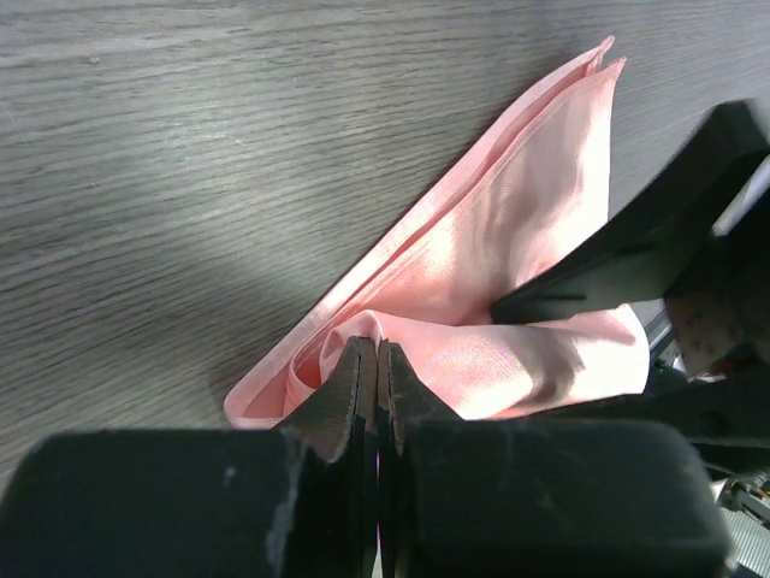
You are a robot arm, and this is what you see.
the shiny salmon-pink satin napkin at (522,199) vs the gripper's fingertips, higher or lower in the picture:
higher
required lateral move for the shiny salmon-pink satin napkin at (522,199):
right
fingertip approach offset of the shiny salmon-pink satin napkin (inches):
3.3
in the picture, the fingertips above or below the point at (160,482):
above
